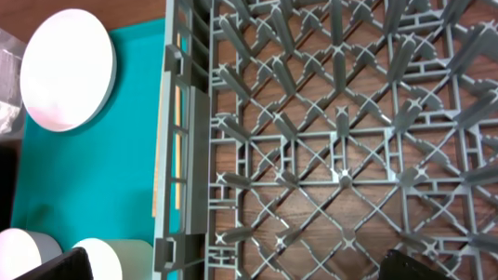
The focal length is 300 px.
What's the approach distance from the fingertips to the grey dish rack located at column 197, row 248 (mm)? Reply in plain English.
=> In the gripper's forward direction, the gap from the tips to the grey dish rack located at column 197, row 248 measures 193 millimeters.
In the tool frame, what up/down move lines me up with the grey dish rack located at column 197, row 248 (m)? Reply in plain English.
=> The up/down offset of the grey dish rack located at column 197, row 248 from the tool axis, in the tool frame, is 0.167 meters down.
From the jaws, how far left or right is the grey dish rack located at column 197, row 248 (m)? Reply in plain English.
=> The side offset from the fingertips to the grey dish rack located at column 197, row 248 works out to 0.042 meters left.
